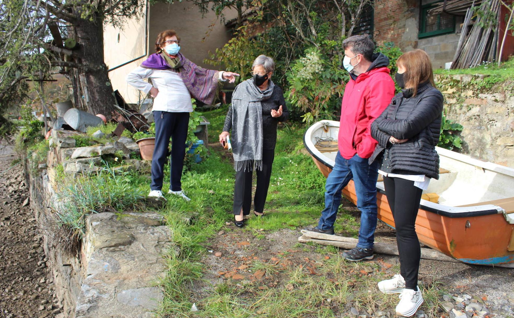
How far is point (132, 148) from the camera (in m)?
5.988
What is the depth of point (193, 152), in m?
6.047
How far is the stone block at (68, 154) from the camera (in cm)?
571.1
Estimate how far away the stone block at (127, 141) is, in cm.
625.0
